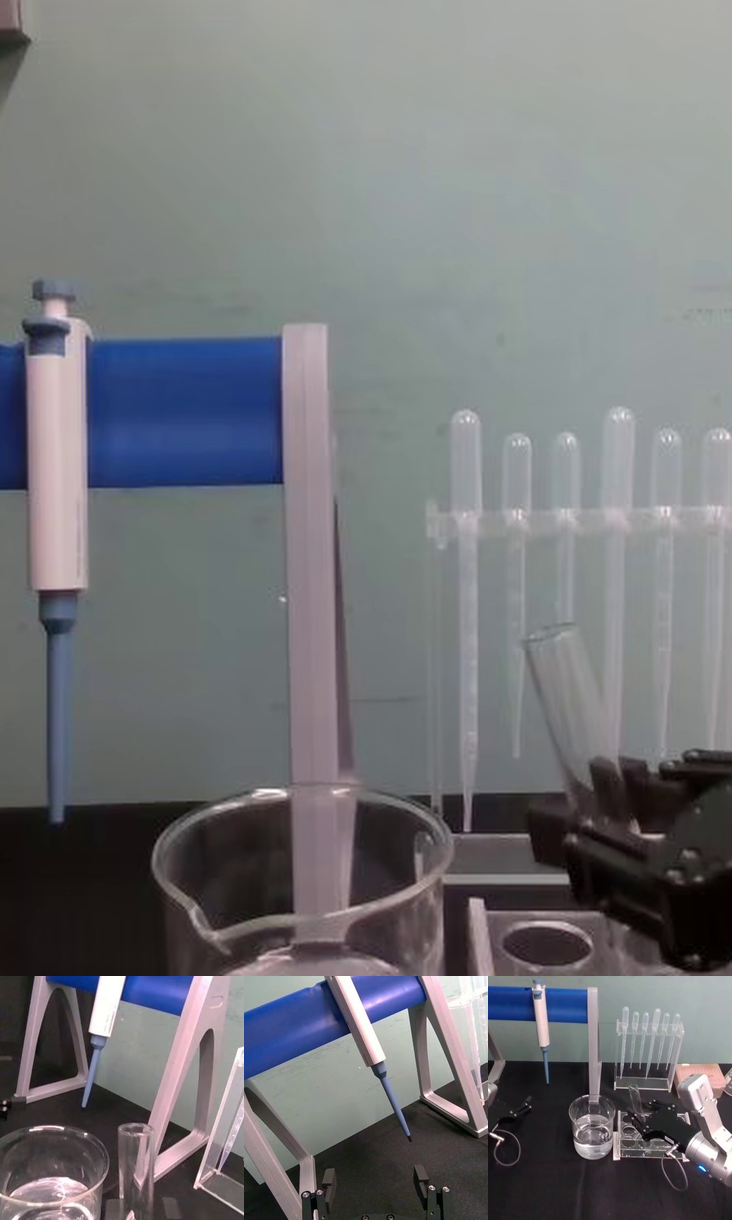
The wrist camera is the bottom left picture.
| deeper object, the surface at [138, 1012] vs the surface at [173, 977] | the surface at [138, 1012] |
| closer to camera (the surface at [123, 1103] vs the surface at [194, 1196]) | the surface at [194, 1196] |
| d(the surface at [238, 1113], the surface at [33, 1142]) | 21.9 centimeters |
| the surface at [33, 1142] depth (from camera) | 25.2 centimeters |
